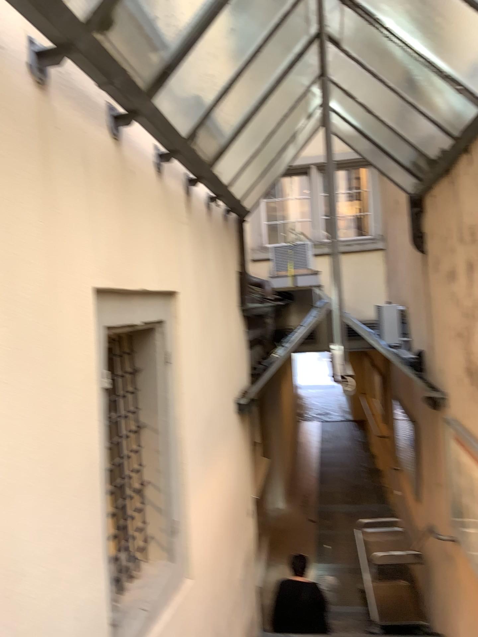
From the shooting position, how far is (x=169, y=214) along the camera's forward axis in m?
3.01

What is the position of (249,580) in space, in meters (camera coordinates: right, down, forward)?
(0.08, 2.47, 4.98)

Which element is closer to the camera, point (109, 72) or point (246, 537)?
point (109, 72)

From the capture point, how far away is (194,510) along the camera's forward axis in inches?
130

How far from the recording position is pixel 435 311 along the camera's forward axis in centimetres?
446

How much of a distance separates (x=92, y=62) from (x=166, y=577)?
2549mm

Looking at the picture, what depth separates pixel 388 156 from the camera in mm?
4293

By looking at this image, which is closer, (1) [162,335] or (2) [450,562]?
(1) [162,335]

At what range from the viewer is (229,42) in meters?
2.46

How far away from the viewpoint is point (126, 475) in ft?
9.30

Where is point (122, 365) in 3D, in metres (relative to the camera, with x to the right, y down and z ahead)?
(-0.64, 0.27, 2.87)

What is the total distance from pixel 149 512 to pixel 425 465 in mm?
2770

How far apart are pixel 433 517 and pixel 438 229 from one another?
2459mm

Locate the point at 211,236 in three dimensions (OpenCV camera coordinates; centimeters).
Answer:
(-22, -62, 410)

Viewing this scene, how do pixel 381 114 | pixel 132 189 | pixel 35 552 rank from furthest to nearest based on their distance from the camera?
pixel 381 114, pixel 132 189, pixel 35 552

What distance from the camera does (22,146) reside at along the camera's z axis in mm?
1571

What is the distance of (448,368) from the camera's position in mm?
4145

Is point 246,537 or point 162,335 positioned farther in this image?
point 246,537

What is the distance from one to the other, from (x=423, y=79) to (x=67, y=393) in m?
2.41

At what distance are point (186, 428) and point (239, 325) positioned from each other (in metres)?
1.88

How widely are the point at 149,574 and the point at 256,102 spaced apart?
2.77 m

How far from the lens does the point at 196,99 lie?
259 centimetres

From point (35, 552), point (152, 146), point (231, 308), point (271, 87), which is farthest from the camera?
point (231, 308)
